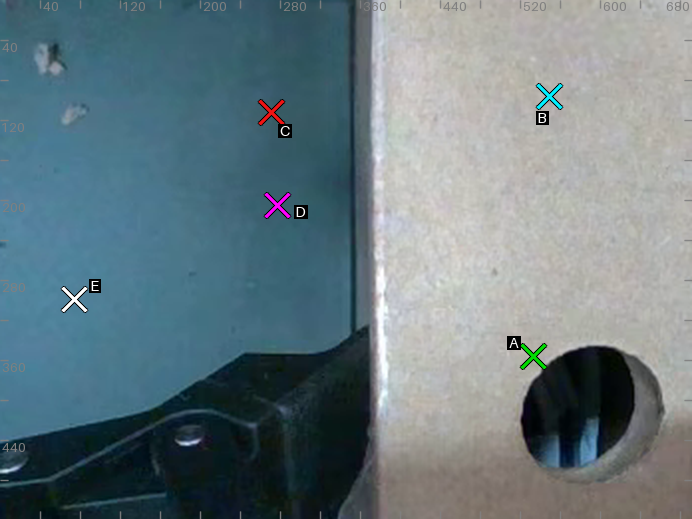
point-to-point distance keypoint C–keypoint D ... 30 mm
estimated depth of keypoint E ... 291 mm
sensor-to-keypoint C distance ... 282 mm
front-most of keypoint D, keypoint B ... keypoint B
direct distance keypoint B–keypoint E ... 210 mm
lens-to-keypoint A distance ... 120 mm
